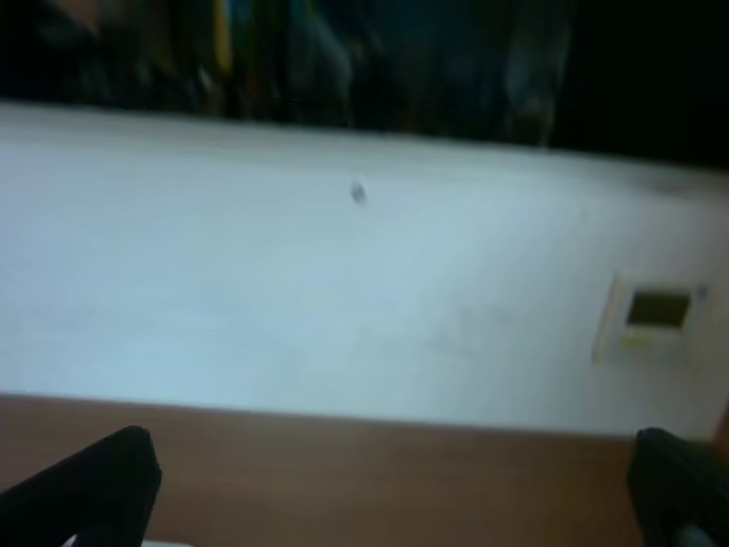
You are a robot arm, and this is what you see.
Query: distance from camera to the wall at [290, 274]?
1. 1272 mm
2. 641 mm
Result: 2. 641 mm
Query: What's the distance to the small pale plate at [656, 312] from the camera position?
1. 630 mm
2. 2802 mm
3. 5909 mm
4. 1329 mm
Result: 1. 630 mm
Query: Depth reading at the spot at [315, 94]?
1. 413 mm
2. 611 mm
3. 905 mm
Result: 2. 611 mm
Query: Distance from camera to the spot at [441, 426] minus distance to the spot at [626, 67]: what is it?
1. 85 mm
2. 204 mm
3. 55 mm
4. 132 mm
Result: 4. 132 mm
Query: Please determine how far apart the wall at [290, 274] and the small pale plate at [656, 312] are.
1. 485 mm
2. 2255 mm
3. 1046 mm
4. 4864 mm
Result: 1. 485 mm
